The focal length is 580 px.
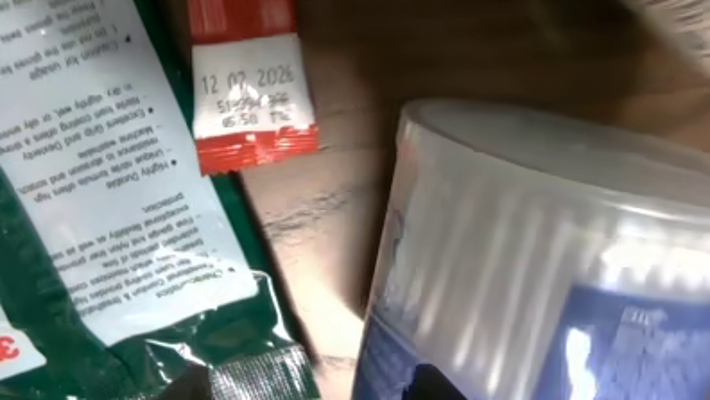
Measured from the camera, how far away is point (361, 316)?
186 mm

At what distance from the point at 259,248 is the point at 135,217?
0.036 m

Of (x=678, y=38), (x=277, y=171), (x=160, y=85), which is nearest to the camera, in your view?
(x=678, y=38)

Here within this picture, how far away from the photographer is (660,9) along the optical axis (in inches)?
4.83

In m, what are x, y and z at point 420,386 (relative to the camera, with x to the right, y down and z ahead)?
(0.009, 0.027, 0.086)

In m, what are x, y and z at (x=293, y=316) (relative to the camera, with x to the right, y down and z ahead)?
(-0.020, 0.037, 0.183)

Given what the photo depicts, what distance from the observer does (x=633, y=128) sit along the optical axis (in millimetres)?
173

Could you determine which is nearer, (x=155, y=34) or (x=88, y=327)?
(x=155, y=34)

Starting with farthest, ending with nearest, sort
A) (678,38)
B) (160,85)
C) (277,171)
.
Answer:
(277,171), (160,85), (678,38)

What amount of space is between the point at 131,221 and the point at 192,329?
38 mm

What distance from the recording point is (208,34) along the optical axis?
14.2 centimetres

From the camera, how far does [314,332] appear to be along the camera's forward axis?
0.186 meters

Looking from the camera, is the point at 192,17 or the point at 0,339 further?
the point at 0,339

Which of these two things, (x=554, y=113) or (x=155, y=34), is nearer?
(x=155, y=34)

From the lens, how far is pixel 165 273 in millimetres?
164

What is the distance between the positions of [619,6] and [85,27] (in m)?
0.141

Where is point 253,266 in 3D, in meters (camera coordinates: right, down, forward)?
(-0.030, 0.019, 0.169)

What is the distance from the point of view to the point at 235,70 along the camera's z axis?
0.481 feet

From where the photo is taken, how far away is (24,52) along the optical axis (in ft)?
0.460

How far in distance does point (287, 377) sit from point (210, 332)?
2.9cm

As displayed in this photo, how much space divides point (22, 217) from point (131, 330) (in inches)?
1.78

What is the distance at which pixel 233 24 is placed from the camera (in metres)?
0.143
